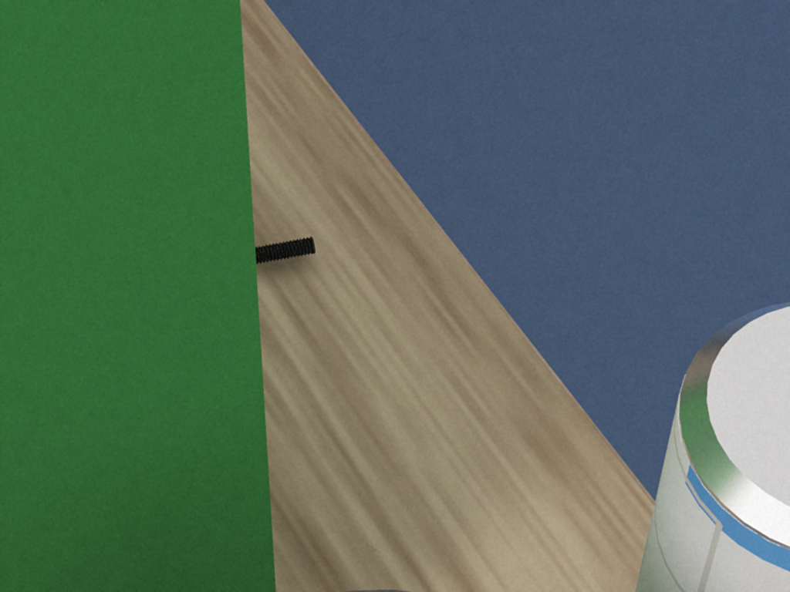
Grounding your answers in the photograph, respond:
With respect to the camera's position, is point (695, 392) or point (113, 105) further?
point (695, 392)

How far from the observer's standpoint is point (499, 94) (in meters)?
1.562

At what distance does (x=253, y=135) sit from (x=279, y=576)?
14.6 cm

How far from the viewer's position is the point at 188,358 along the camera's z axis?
11.25 inches

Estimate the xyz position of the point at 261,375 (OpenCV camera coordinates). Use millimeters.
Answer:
(-21, 13, 299)

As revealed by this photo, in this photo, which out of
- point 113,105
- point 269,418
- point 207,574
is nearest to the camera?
point 113,105

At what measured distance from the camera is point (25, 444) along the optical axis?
0.280 meters

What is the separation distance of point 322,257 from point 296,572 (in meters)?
0.099

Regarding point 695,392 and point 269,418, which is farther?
point 269,418

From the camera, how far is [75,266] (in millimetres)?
258

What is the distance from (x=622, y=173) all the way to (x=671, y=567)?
3.942ft

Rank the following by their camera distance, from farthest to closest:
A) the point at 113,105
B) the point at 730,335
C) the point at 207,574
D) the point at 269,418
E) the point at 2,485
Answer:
the point at 269,418 > the point at 207,574 > the point at 730,335 > the point at 2,485 > the point at 113,105

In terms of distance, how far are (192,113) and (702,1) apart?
4.748 ft

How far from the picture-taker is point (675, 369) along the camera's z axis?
4.510ft

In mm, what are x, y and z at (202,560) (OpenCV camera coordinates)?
(-34, 47, 329)

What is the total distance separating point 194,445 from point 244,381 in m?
0.015

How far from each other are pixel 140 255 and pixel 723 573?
0.111 m

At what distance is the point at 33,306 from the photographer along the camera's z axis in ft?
0.851

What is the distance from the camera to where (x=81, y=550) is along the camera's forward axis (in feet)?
1.009

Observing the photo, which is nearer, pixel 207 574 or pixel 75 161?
pixel 75 161

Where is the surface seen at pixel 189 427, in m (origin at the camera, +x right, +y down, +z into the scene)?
(-0.033, 0.021, 0.299)

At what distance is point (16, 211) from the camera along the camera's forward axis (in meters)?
0.245

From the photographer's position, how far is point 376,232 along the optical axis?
1.654 ft
